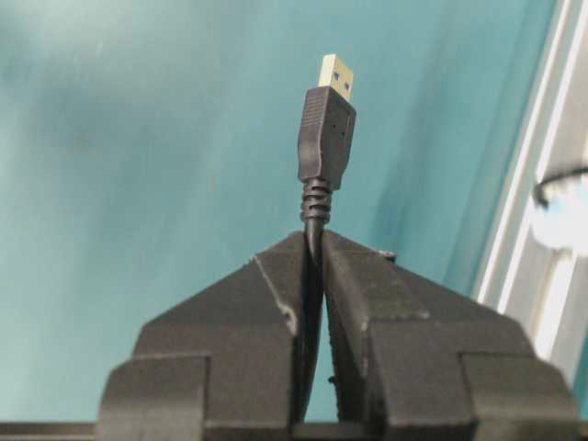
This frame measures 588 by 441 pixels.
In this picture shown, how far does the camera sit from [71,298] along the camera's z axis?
0.205m

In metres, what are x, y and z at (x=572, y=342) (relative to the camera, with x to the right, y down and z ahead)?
(0.089, 0.036, 0.188)

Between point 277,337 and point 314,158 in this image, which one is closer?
point 277,337

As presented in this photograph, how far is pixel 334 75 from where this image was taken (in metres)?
0.149

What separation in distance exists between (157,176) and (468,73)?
4.87 inches

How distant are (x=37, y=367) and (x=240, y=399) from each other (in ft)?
0.491

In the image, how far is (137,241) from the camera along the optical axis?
21.0 centimetres

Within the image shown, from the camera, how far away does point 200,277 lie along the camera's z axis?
0.210 meters

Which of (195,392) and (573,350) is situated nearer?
(195,392)

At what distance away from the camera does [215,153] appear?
8.55 inches

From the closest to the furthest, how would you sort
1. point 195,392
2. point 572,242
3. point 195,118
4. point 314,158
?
point 195,392 < point 314,158 < point 572,242 < point 195,118

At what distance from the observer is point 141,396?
0.255ft

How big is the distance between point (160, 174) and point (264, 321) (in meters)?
0.134

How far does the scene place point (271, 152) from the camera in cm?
21.9

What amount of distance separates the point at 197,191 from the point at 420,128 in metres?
0.086

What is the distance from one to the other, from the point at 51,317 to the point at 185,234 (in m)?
0.053

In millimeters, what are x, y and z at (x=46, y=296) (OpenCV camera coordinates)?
(-83, 23, 204)

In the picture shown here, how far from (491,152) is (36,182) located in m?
0.166

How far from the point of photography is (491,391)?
7.8 centimetres

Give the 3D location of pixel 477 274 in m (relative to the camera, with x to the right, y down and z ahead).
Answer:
(0.067, 0.016, 0.213)

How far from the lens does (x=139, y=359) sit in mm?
80

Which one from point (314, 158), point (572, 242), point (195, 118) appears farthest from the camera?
point (195, 118)

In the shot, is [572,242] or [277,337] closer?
[277,337]
